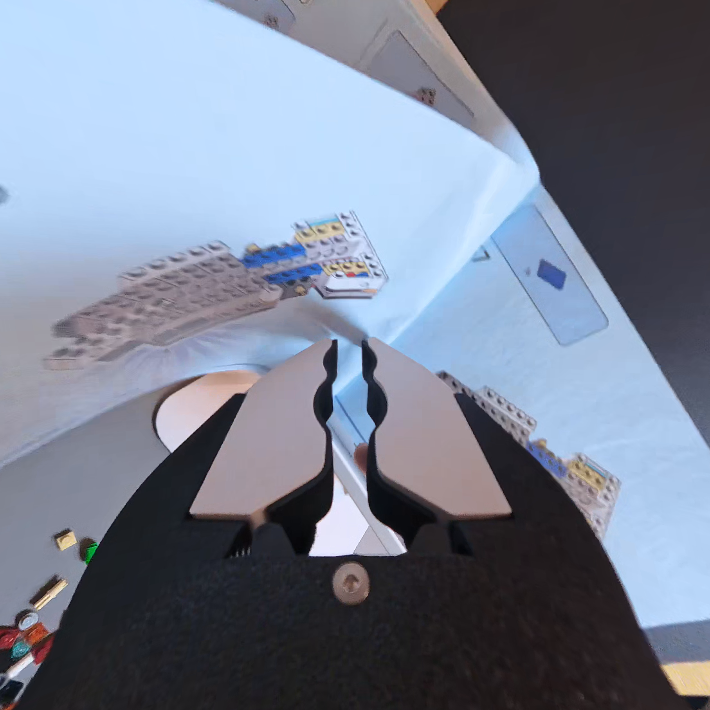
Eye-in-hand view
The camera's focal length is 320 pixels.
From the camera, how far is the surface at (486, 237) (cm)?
Roughly 12.5 cm
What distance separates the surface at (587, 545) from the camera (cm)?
Roughly 5.8 cm
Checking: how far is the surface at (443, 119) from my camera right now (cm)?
Roughly 9.1 cm
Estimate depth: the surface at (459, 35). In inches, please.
Roughly 4.7 in
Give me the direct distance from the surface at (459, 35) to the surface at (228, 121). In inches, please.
Roughly 4.4 in
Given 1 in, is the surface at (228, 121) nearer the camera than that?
No
